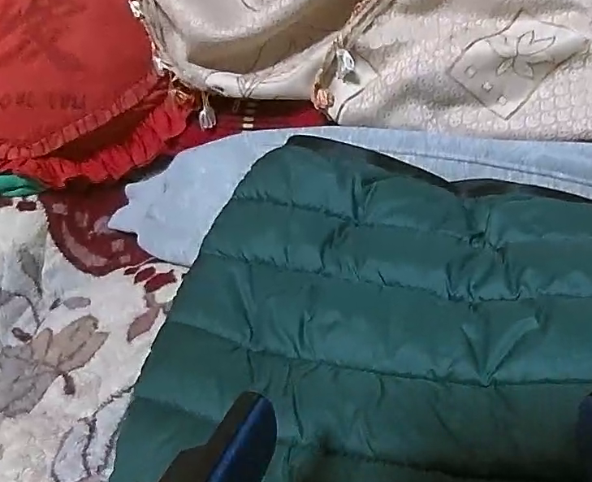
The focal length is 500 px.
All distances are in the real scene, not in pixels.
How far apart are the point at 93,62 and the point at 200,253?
1.214ft

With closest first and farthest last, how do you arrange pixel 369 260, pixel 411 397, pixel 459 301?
pixel 411 397, pixel 459 301, pixel 369 260

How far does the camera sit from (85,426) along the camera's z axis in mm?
292

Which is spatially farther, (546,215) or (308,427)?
(546,215)

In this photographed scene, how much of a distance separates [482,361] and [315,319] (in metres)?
0.071

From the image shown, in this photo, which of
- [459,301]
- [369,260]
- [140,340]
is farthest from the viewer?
[140,340]

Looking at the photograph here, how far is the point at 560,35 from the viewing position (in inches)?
16.00

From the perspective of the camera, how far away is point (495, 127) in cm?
43.7

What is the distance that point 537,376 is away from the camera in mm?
158

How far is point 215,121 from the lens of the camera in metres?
0.556

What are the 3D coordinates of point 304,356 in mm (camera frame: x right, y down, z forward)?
(2, 46, 197)

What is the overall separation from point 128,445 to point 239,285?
91mm

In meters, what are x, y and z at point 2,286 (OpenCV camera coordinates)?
(-0.288, 0.038, 0.423)

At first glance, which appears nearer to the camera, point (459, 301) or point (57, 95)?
point (459, 301)

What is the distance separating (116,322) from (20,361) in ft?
0.319

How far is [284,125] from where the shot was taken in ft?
1.746

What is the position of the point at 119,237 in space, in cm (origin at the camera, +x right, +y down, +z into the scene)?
(-19.3, -0.5, 52.0)

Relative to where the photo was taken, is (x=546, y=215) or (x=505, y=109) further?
(x=505, y=109)

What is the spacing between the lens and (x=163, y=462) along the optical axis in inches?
6.48

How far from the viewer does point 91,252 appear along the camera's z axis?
0.499 meters

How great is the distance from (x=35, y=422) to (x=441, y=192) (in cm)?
31.0

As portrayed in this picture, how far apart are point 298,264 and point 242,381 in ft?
0.220

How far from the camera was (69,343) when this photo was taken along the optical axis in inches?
14.98
